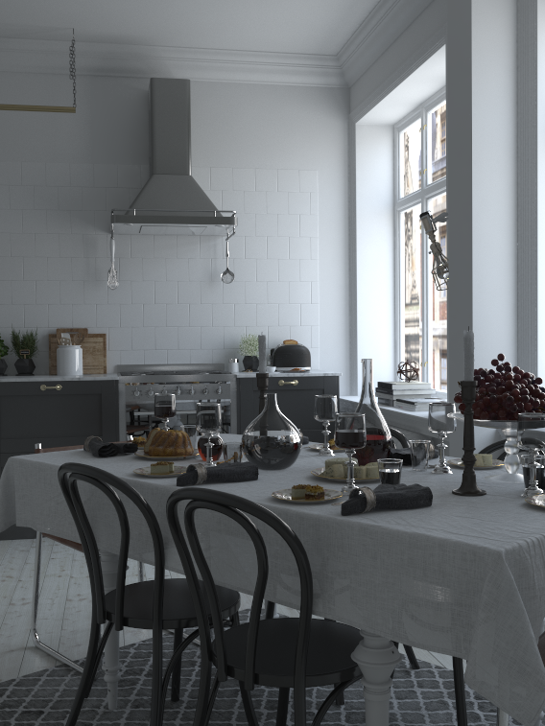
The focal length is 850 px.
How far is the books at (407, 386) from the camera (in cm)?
549.6
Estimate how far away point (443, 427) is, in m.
2.57
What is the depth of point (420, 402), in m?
5.12
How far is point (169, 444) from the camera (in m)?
2.99
